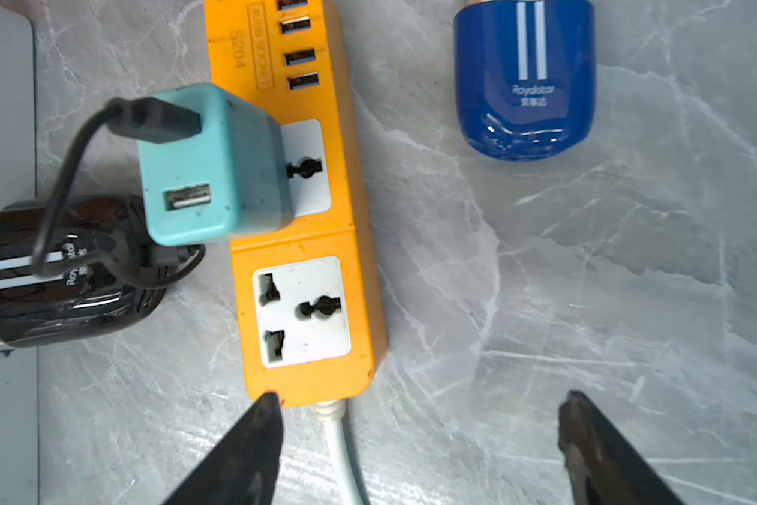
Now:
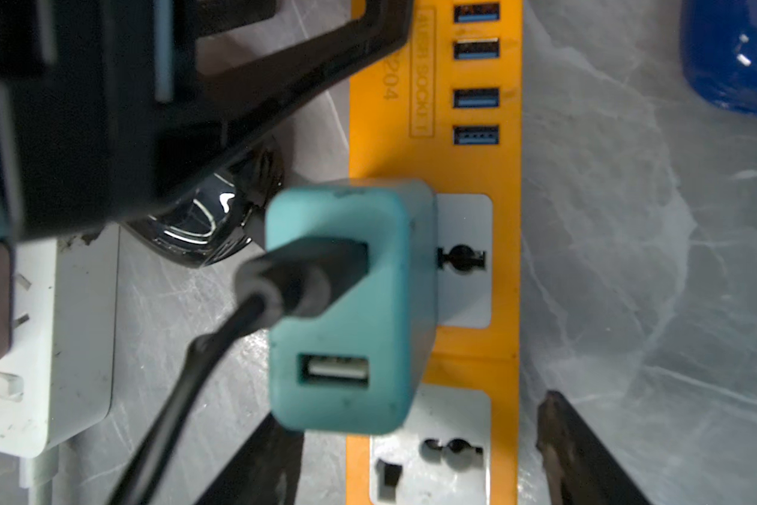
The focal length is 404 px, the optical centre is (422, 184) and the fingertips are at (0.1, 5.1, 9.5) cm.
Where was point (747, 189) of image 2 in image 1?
[526, 210]
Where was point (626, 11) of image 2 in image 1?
[430, 99]
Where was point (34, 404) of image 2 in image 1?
out of view
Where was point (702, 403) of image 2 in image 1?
[525, 370]
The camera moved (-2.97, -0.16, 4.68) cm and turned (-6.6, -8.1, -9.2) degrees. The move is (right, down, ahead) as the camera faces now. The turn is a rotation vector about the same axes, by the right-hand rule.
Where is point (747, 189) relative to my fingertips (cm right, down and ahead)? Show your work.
In image 1: (526, 210)
Lens distortion: small
With the camera's turn undone = (526, 210) rotated by (6.6, 8.1, 9.2) degrees = (587, 185)
Parallax in x = 587 − 747 = -160 px
Pixels from centre = 587 − 422 = 165 px
Depth = (focal length × move right − pixels from centre × move ahead) ÷ parallax = (404 × (-2.97) − 165 × 4.68) ÷ (-160) = (-1199.88 − 772.2) ÷ (-160) = -1972.08 ÷ (-160) = 12.3 cm
Right of the camera = (x − centre x) × depth ÷ focal length = (747 − 422) × 12.3 ÷ 404 = 9.9 cm
Down from the camera = (y − centre y) × depth ÷ focal length = (189 − 184) × 12.3 ÷ 404 = 0.2 cm
Offset = (right, down, depth) − fingertips = (9.9, 0.2, 12.3) − (0.1, 5.1, 9.5) = (9.8, -4.9, 2.8) cm
If I closed now, would that point be between the fingertips? no
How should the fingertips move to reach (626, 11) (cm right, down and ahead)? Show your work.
In image 1: (430, 99)
Lens distortion: small
With the camera's turn undone = (430, 99) rotated by (6.6, 8.1, 9.2) degrees = (507, 55)
Parallax in x = 507 − 626 = -119 px
Pixels from centre = 507 − 422 = 85 px
Depth = (focal length × move right − pixels from centre × move ahead) ÷ parallax = (404 × (-2.97) − 85 × 4.68) ÷ (-119) = (-1199.88 − 397.8) ÷ (-119) = -1597.68 ÷ (-119) = 13.4 cm
Right of the camera ≈ 6.8 cm
Down from the camera ≈ -5.4 cm
Offset = (right, down, depth) − fingertips = (6.8, -5.4, 13.4) − (0.1, 5.1, 9.5) = (6.7, -10.5, 3.9) cm
If I closed now, would that point be between the fingertips? no
